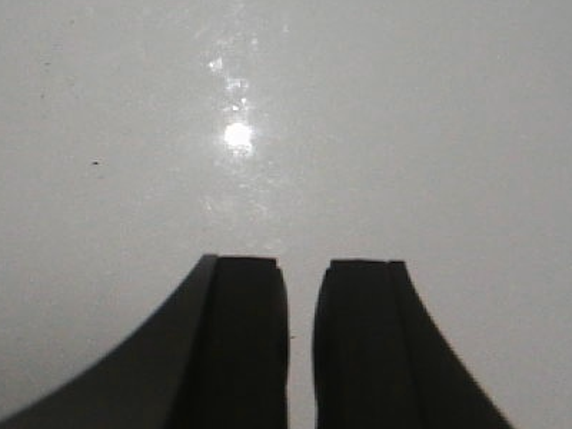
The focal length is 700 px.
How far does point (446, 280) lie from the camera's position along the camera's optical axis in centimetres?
30.3

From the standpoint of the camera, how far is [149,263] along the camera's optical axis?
1.056 feet

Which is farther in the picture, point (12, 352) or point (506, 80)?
point (506, 80)

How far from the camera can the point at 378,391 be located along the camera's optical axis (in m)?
0.084

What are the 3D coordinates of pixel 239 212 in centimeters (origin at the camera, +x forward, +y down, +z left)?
(32.7, -0.1, 2.2)

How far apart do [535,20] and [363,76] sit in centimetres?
9.4

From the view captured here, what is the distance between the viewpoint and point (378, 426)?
0.078 metres

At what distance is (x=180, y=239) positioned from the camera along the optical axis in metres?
0.324

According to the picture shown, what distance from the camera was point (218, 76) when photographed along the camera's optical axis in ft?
1.179

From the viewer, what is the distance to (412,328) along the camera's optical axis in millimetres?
96

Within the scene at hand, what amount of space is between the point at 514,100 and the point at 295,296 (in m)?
0.143

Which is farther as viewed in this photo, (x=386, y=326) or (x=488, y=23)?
(x=488, y=23)

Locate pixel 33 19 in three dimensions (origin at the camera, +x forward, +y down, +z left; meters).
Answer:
(0.389, -0.109, 0.141)

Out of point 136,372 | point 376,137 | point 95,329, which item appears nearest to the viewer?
point 136,372

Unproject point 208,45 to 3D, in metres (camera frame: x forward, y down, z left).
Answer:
(0.368, -0.090, 0.042)

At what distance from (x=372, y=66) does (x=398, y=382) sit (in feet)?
0.935

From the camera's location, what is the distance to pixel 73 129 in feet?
1.166

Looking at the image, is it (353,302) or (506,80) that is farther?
(506,80)

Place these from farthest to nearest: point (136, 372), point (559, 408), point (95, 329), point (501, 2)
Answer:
point (501, 2), point (95, 329), point (559, 408), point (136, 372)

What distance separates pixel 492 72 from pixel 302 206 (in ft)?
0.388

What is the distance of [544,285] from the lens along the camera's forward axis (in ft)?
0.978

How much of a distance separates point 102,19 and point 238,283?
12.41 inches
